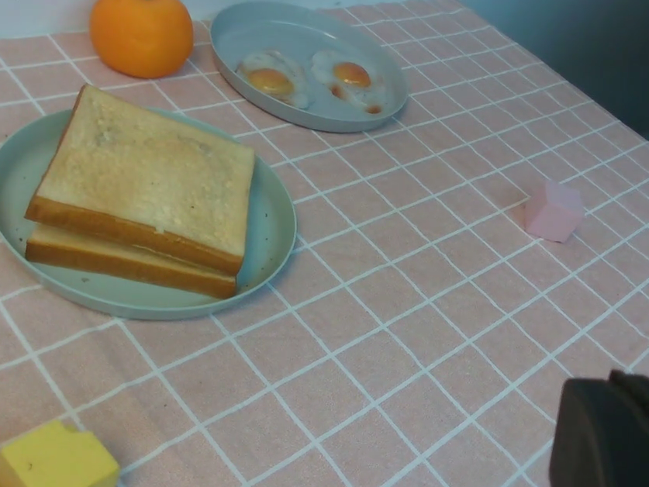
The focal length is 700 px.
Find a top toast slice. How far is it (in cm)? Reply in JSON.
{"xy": [146, 182], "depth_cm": 45.5}
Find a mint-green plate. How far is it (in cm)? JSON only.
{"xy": [129, 298], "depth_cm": 43.5}
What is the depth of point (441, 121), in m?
0.76
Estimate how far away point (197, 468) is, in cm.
37.4
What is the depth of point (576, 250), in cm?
67.6
